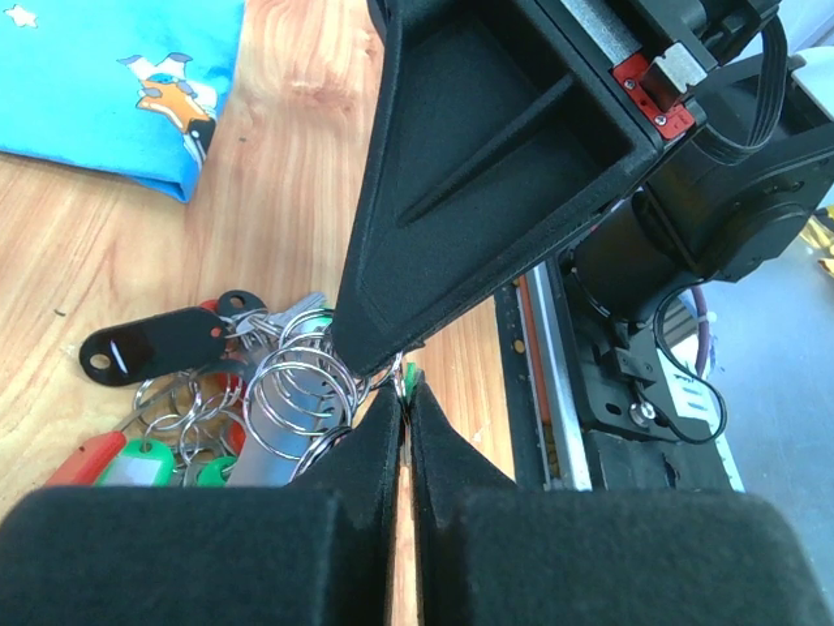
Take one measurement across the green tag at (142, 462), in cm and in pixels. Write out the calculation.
Real size ~ 1.8 cm
Edges: (112, 462), (173, 462)
Size in the image = 173 - 112 = 61 px
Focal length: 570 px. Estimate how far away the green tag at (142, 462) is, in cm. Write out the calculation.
Distance from the camera = focal length * real size / size in the image = 570 * 1.8 / 61 = 16.8 cm
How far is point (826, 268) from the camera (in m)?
0.610
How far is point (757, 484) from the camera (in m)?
0.338
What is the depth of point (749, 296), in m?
0.478
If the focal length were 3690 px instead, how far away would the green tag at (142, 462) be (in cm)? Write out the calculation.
Distance from the camera = focal length * real size / size in the image = 3690 * 1.8 / 61 = 108.9 cm
